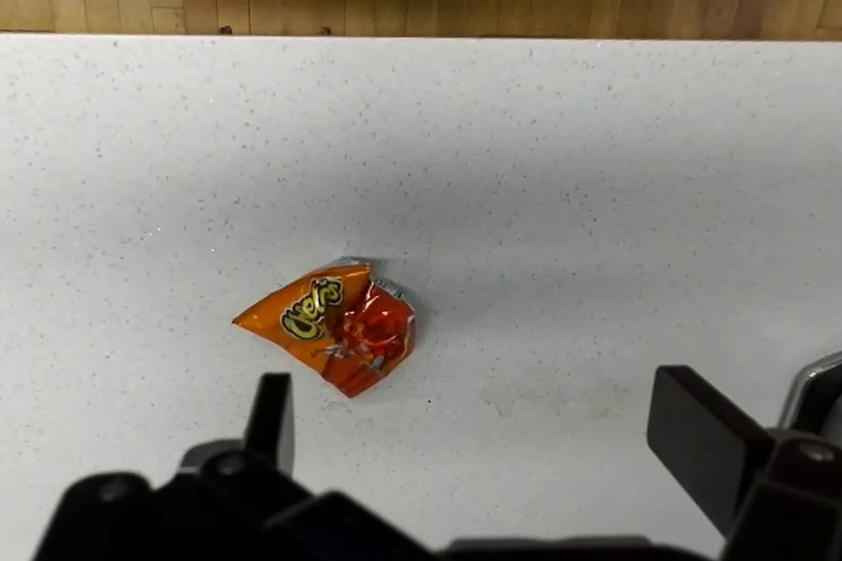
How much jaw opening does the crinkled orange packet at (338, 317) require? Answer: Looks like 4.2 inches.
